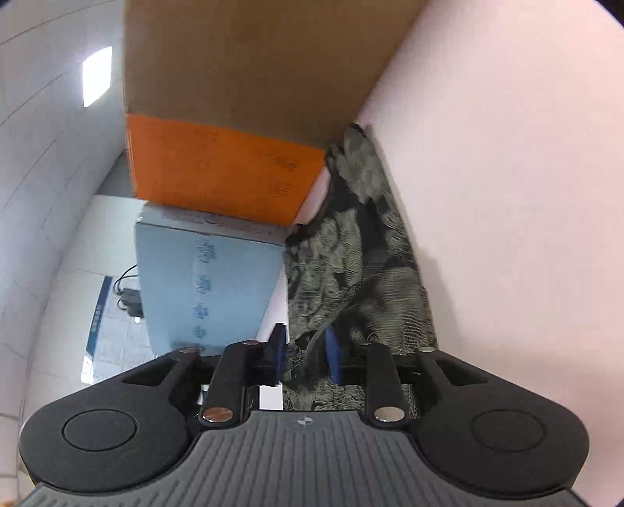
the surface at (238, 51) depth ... 229 mm
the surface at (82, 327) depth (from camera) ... 2013 mm
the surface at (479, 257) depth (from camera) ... 120 mm
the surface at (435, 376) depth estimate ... 68 mm
